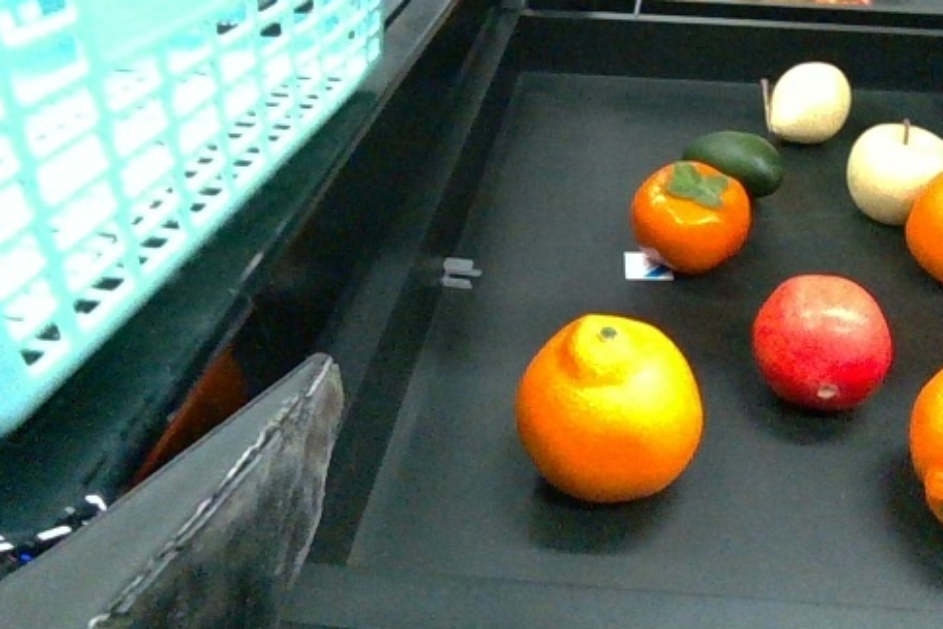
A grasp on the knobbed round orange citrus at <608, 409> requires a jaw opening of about 10.0 centimetres.
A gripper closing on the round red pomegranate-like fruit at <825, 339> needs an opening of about 8.5 centimetres.
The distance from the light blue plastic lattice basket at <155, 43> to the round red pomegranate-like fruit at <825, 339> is 37.5 centimetres.
